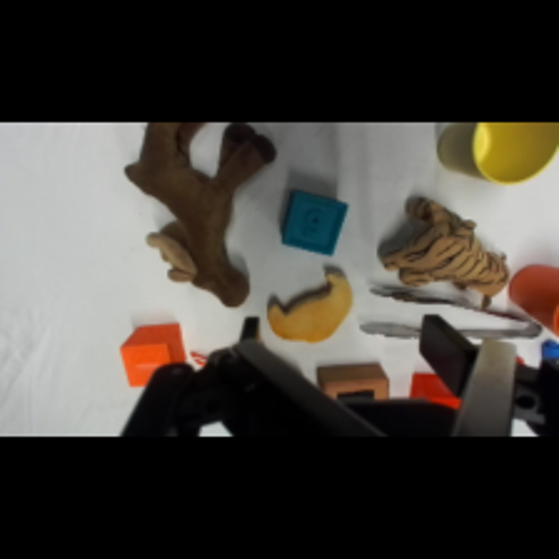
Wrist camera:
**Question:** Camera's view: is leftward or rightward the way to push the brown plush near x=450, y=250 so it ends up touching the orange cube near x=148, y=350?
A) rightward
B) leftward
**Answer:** B) leftward

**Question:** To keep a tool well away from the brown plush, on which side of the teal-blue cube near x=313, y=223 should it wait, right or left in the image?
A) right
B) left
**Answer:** B) left

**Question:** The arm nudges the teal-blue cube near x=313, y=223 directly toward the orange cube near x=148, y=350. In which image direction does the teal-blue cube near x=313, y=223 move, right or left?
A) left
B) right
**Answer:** A) left

